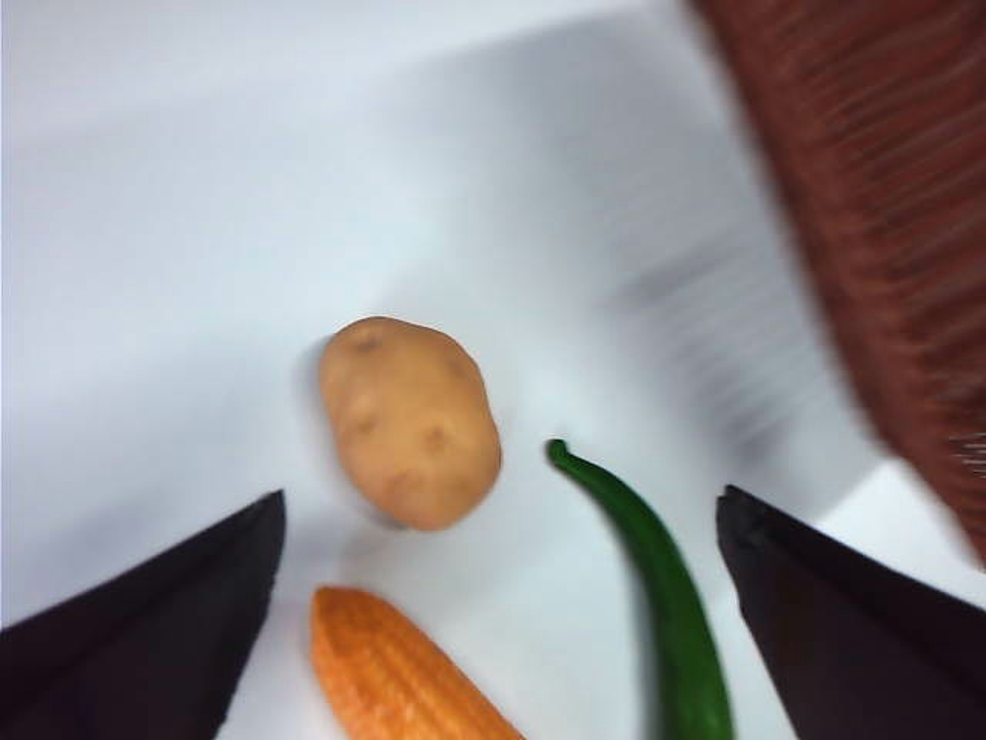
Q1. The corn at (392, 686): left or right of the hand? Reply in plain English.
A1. Relative to my fingers, the corn at (392, 686) is on my left.

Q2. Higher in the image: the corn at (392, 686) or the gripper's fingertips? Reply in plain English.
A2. In the image, the gripper's fingertips appear higher than the corn at (392, 686).

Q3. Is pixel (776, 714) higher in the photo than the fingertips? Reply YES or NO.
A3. NO.

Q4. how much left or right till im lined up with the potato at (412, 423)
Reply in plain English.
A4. The TCP must translate sideways to align with the potato at (412, 423), by 3.5 cm left.

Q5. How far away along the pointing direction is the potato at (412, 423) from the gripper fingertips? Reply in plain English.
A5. The forward distance from the fingertips along the gripper's pointing direction to the potato at (412, 423) is 12.3 cm.

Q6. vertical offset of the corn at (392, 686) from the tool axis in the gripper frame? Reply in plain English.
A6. The up/down offset of the corn at (392, 686) from the tool axis, in the gripper frame, is 10.7 cm down.

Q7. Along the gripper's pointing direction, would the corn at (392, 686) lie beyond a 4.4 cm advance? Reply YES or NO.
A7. YES

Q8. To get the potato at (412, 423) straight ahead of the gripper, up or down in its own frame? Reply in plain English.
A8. For pointing at the potato at (412, 423), the required vertical shift in gripper coordinates is down.

